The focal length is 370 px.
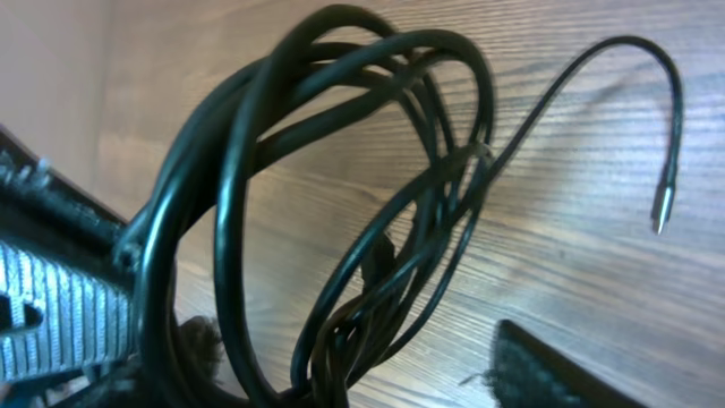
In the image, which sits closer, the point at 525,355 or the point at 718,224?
the point at 525,355

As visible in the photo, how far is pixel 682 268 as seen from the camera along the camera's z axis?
8.93 inches

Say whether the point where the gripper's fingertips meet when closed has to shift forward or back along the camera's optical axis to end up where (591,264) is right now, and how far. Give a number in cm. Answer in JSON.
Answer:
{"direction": "forward", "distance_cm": 16.0}

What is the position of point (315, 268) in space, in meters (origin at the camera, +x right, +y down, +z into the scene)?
(-0.048, 0.072, 0.403)

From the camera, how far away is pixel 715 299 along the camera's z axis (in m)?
0.22

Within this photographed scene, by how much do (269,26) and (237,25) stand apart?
0.232 ft

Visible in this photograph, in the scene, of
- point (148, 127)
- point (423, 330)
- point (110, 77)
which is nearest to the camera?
point (423, 330)

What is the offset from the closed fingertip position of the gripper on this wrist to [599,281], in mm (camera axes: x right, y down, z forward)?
(166, 20, 157)

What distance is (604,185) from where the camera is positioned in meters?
0.25

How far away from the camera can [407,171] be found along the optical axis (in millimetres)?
342

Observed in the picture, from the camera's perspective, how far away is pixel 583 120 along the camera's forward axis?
0.856 ft

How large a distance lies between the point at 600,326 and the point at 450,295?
109 millimetres

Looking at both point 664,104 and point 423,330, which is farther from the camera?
point 423,330

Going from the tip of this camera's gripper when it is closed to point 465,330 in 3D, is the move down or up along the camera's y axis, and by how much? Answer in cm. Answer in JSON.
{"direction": "down", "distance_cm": 7.2}

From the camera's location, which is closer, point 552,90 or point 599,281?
point 599,281

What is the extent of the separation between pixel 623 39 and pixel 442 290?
22.5cm

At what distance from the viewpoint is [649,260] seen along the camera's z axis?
23.6 cm

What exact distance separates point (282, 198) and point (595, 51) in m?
0.33

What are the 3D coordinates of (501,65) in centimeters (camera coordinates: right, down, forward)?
(11.5, -11.1, 29.6)

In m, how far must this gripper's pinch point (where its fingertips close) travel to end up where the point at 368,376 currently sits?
0.29

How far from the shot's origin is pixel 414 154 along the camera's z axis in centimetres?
33.9

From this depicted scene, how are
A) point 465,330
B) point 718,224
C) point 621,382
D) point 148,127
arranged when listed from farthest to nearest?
point 148,127
point 465,330
point 621,382
point 718,224

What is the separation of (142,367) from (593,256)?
0.28 m

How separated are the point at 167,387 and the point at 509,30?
0.33 m

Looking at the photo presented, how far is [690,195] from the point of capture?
22.6cm

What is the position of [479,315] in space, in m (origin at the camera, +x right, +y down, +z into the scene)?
(0.098, 0.092, 0.298)

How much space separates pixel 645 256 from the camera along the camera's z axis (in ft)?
0.78
